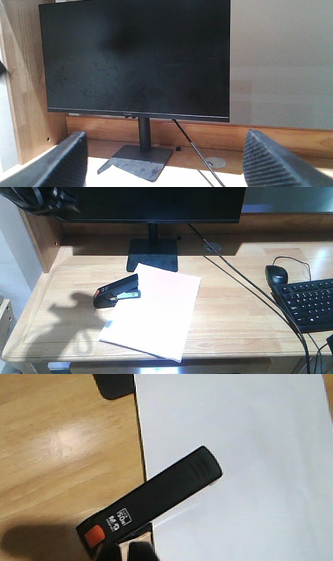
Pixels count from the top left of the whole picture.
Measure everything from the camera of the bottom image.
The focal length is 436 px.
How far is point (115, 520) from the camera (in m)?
0.39
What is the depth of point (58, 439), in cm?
45.9
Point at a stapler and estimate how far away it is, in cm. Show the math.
Location: (152, 503)
Edge pixels: (83, 546), (217, 461)
Apparent span = sqrt((217 - 83)^2 + (546 - 461)^2) = 159 px
Real span ≈ 14.6 cm
Distance from the camera = focal length * real span / apparent span = 436 * 14.6 / 159 = 40.0 cm
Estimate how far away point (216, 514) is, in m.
0.44
